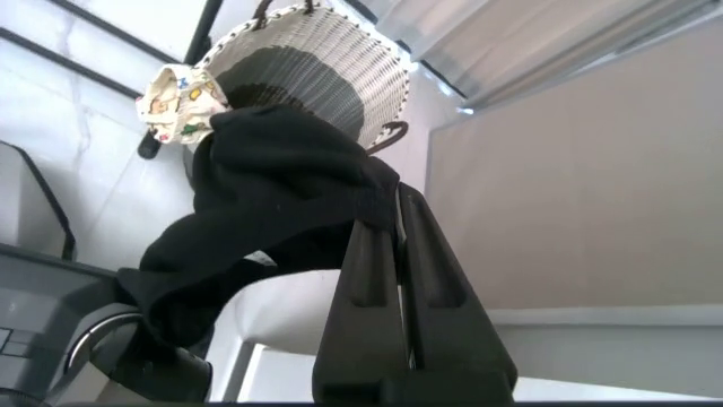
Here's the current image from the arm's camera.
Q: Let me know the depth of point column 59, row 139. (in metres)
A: 0.795
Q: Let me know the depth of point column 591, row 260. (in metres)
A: 0.921
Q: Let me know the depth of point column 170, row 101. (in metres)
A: 0.494
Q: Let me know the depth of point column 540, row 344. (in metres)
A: 0.918
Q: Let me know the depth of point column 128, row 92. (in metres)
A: 0.900
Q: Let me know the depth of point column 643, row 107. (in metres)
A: 0.996
